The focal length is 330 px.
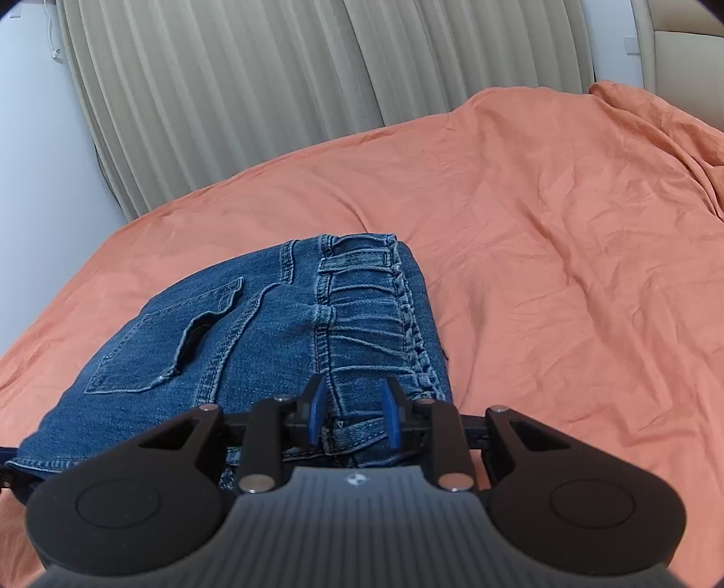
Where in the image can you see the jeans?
[254, 330]

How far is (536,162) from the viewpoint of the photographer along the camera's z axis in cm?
38.7

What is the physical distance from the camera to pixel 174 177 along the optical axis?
4.159 feet

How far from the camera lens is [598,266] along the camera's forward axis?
0.738ft

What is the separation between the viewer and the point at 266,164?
2.590 ft

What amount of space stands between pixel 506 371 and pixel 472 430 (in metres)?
0.12

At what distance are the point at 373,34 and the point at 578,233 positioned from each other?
4.129ft

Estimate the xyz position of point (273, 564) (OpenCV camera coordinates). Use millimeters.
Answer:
(-12, 37, 37)

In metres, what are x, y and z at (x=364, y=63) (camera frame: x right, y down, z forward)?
(0.031, -0.969, 1.084)

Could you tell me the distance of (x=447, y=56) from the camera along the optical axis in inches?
42.30

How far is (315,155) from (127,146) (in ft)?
3.60

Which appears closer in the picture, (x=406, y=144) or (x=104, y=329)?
(x=104, y=329)

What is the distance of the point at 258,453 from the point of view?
67 millimetres

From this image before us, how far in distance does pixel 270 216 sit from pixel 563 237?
1.330 ft

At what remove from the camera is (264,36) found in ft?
3.23

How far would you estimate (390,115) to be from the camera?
1.21 meters

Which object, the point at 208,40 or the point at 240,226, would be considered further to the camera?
the point at 208,40

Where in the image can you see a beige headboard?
[679, 45]

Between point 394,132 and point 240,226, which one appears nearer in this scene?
point 240,226

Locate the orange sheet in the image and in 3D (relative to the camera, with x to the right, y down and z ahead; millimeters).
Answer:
[566,226], at (203, -78, 276)
